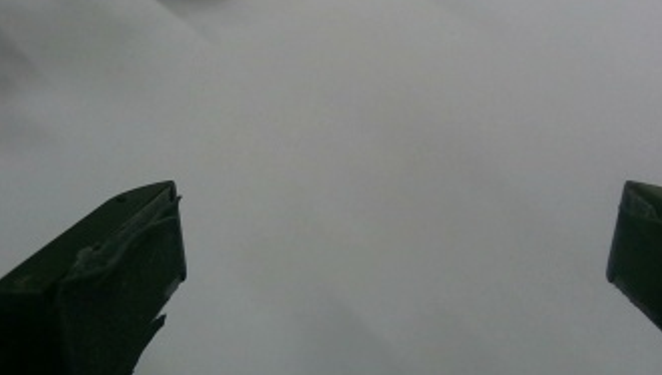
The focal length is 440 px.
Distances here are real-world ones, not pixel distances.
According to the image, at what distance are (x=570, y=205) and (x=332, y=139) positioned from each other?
0.420 ft

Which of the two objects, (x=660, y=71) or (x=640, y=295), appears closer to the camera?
(x=640, y=295)

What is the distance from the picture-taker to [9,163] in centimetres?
23.7

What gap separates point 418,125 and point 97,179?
17.3 centimetres

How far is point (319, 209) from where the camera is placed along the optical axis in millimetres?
217

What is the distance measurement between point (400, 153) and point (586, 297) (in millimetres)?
111

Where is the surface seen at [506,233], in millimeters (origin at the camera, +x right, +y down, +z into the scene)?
(84, 22, 204)

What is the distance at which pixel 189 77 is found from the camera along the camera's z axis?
0.27 m

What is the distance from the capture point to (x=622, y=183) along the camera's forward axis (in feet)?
0.71

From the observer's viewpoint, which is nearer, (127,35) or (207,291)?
(207,291)

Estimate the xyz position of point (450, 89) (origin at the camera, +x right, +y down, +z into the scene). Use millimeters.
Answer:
(73, -60, 261)

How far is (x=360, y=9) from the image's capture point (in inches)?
12.15

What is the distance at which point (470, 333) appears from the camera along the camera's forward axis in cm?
17.9

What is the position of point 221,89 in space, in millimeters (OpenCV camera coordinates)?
(-66, -60, 265)

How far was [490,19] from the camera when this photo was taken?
11.81 inches

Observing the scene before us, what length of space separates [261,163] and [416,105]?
9.6cm

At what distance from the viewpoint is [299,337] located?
182mm

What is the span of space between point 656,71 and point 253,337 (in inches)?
11.43

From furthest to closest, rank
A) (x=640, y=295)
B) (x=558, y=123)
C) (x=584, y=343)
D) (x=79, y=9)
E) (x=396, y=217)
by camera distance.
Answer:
(x=79, y=9)
(x=558, y=123)
(x=396, y=217)
(x=584, y=343)
(x=640, y=295)

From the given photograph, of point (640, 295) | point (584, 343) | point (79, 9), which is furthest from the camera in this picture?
point (79, 9)

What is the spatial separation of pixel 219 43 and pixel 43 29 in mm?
121

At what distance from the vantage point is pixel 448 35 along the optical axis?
0.29 meters

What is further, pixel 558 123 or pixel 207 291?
pixel 558 123
